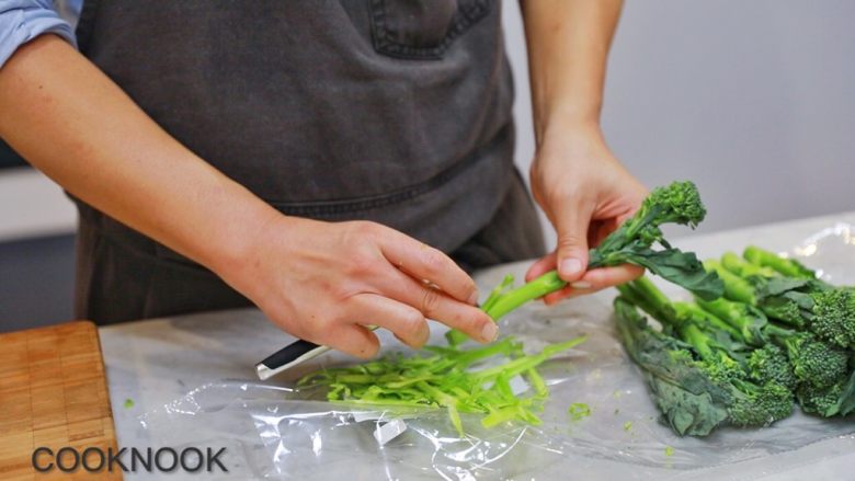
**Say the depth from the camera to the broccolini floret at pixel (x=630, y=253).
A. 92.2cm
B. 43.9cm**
A

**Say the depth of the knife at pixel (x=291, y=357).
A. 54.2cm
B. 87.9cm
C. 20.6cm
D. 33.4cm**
B

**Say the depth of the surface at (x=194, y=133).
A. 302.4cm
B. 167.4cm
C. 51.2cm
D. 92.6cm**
D

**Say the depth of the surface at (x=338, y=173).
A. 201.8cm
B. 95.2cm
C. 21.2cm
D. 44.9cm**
B

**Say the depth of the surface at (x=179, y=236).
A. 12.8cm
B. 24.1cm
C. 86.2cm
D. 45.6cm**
C

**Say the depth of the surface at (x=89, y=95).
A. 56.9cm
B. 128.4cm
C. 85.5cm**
C

